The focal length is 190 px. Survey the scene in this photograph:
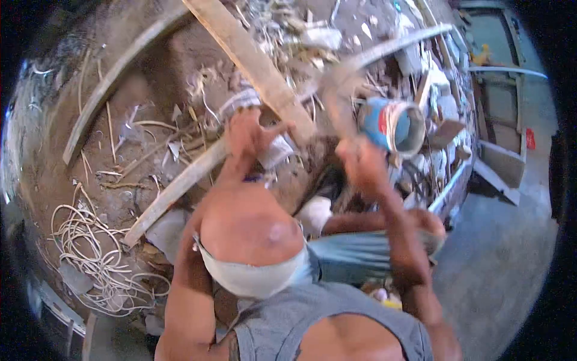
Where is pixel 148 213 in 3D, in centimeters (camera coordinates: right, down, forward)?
(-38.5, 10.5, 42.1)

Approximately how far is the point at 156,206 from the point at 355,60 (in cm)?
79.6

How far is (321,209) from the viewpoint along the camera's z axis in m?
0.591

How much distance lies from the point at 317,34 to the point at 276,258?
0.644 m

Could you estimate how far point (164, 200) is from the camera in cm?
41.9

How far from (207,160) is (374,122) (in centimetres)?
51.9

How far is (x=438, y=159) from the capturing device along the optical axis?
79.3cm

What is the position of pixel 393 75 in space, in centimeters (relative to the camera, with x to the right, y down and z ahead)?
(47.5, -43.2, 59.1)

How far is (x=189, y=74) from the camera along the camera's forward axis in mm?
433

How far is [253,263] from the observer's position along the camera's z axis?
6.08 inches

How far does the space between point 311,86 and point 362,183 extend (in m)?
0.391

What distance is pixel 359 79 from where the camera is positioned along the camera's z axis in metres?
0.575

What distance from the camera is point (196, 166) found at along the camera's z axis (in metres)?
0.428

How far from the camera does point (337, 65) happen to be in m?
0.535

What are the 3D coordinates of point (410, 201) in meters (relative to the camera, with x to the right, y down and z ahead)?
(0.663, 0.128, 0.778)

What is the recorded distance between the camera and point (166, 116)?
442 millimetres
